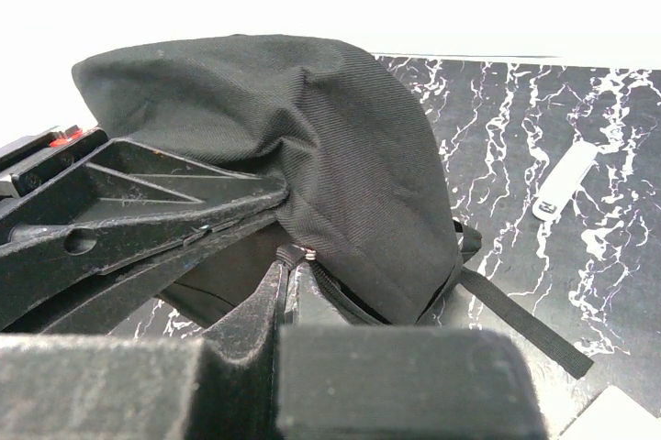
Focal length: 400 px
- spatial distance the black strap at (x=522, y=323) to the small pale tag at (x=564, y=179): 0.18 m
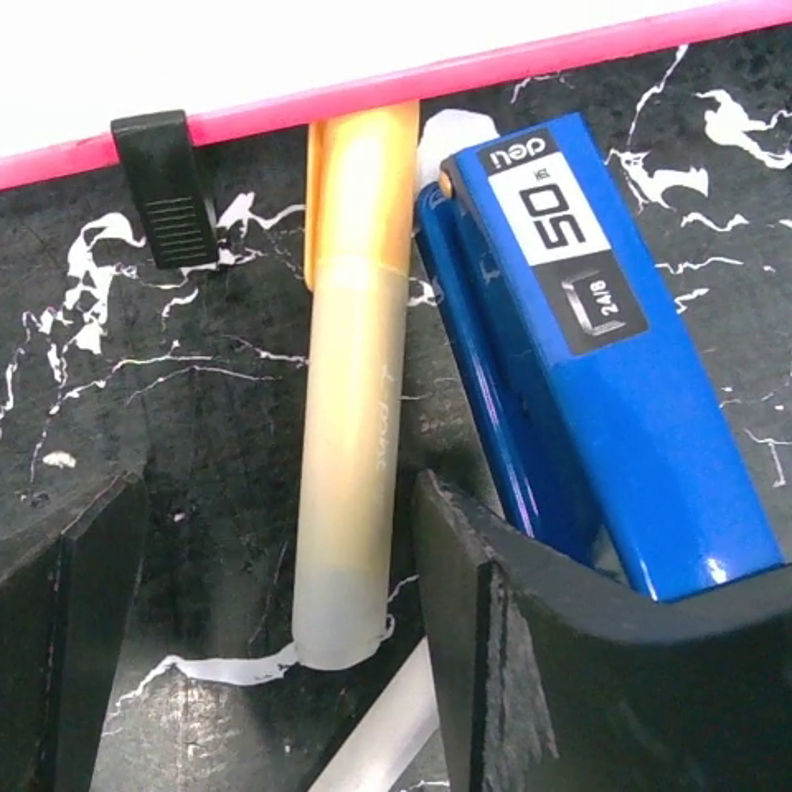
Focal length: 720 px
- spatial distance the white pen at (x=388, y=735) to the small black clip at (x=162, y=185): 0.12 m
